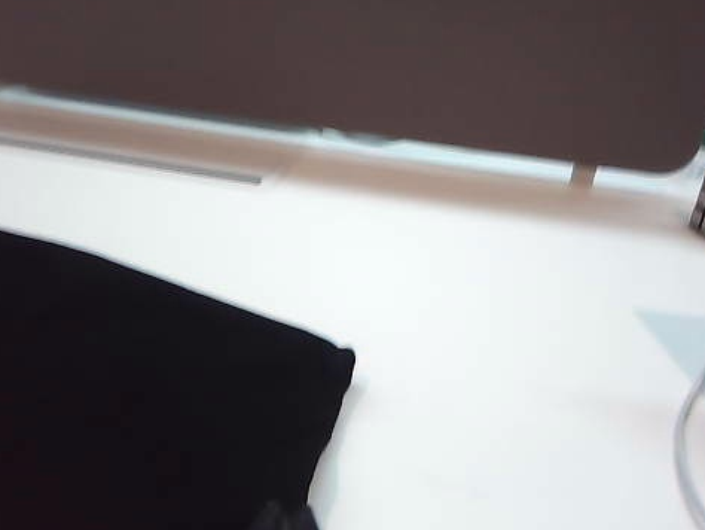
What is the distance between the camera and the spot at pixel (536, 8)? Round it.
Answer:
0.66m
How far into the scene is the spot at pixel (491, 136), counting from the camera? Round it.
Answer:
0.73m
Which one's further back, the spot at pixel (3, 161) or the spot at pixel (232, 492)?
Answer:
the spot at pixel (3, 161)
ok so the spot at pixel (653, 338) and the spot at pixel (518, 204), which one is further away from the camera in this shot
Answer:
the spot at pixel (518, 204)
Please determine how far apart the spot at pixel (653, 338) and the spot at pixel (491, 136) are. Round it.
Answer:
0.32m
